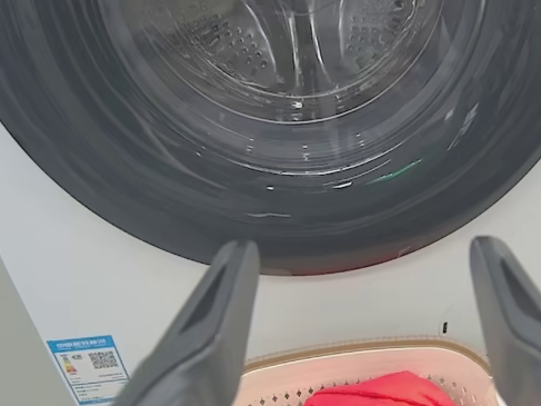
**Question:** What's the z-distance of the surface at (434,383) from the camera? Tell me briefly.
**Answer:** The surface at (434,383) has a depth from the camera of 513mm.

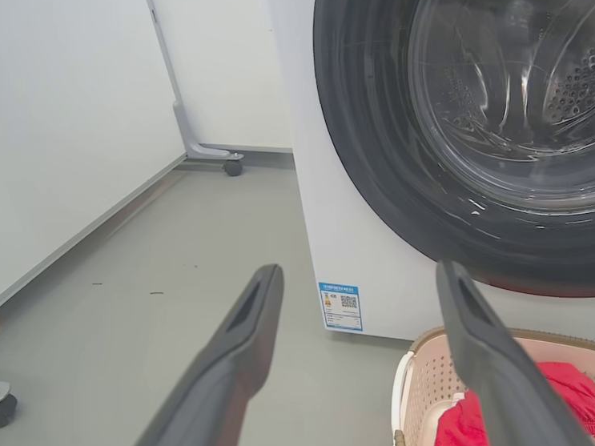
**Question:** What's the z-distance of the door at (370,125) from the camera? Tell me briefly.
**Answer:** The door at (370,125) has a depth from the camera of 445mm.

